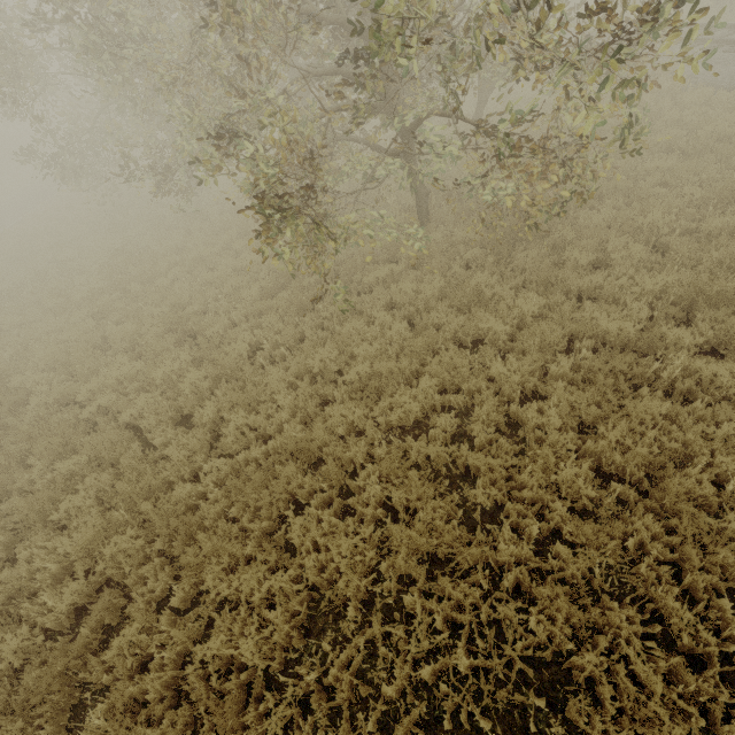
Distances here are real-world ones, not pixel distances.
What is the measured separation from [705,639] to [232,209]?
16.3 metres

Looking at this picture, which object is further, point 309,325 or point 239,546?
point 309,325

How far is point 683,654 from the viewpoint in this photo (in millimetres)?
3512

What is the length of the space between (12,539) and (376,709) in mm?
6539

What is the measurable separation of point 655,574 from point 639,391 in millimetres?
2494

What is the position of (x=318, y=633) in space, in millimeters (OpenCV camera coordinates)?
(-576, 3137, 4336)

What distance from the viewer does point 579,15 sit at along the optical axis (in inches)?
157

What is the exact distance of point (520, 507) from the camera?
14.8ft

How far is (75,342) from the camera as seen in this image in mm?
10172

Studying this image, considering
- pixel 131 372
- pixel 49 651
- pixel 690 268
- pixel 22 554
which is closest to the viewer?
pixel 49 651

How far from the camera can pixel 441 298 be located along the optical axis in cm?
794

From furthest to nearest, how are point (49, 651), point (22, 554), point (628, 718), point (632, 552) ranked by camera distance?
point (22, 554), point (49, 651), point (632, 552), point (628, 718)

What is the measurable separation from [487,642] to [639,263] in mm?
7172

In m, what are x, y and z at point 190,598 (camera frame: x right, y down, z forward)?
(-2.38, 3.10, 4.93)

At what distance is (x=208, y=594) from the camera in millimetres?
4684

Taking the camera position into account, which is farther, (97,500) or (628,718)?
(97,500)

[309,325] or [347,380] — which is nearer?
[347,380]

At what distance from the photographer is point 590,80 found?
10.7ft

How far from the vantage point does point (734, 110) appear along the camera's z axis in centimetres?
962

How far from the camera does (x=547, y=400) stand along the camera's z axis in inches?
217

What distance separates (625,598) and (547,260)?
572 cm

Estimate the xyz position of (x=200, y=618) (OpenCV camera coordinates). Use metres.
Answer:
(-2.16, 3.25, 4.76)

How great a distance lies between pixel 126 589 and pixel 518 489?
5.60m
